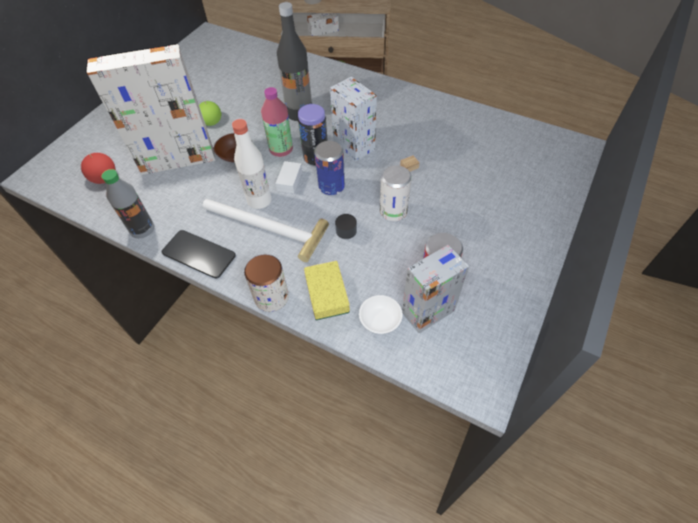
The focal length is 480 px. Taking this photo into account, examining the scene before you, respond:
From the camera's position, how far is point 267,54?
1528 millimetres

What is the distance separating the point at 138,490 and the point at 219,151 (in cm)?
124.0

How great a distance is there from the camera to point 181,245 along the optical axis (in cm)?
109.6

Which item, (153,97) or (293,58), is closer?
(153,97)

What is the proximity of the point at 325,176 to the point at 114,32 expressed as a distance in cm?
78.5

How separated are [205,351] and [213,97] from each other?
1.04 meters

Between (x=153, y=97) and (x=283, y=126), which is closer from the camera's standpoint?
(x=153, y=97)

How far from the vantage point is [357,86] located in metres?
1.15

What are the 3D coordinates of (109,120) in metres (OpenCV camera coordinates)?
(-0.676, -0.398, 1.363)

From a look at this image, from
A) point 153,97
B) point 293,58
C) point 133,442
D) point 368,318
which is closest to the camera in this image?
point 368,318

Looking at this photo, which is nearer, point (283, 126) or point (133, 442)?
point (283, 126)

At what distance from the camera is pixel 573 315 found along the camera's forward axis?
67.5cm

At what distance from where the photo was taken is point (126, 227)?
1094mm

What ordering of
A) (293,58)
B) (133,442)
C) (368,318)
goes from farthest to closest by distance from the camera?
1. (133,442)
2. (293,58)
3. (368,318)

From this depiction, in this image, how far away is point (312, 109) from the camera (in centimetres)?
114.3

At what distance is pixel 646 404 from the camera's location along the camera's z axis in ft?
5.97

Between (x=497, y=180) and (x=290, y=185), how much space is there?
0.51m

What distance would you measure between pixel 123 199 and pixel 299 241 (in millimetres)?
381

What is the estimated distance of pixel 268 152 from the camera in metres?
1.27

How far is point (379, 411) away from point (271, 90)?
123.0 cm

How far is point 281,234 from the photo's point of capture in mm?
1101

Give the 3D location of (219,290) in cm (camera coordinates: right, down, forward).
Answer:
(-27.8, 6.3, 103.4)

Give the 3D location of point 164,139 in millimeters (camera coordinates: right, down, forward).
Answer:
(-446, -297, 1168)
